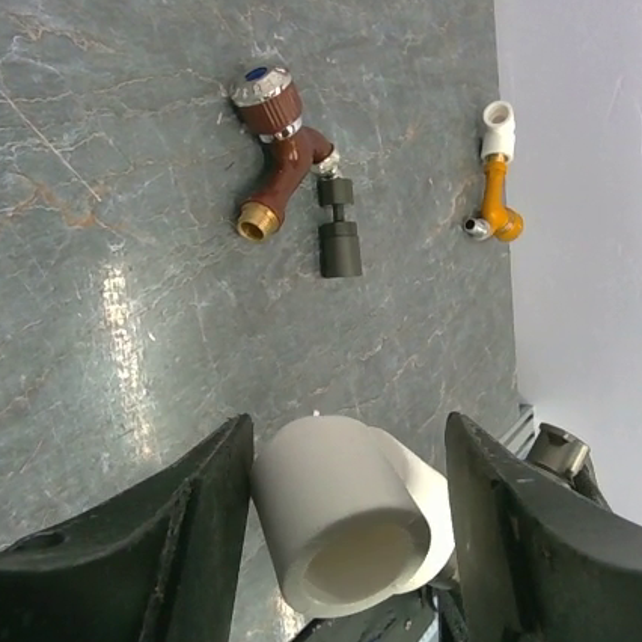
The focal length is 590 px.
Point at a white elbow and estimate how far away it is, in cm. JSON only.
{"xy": [499, 134], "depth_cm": 68.2}
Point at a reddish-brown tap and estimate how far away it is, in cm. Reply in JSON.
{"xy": [276, 162], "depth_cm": 37.7}
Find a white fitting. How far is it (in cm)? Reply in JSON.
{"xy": [348, 516], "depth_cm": 11.6}
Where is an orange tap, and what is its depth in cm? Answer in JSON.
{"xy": [499, 202], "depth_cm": 68.7}
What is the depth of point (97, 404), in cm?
28.7
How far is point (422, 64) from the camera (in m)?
0.58
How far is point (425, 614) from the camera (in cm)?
58.5
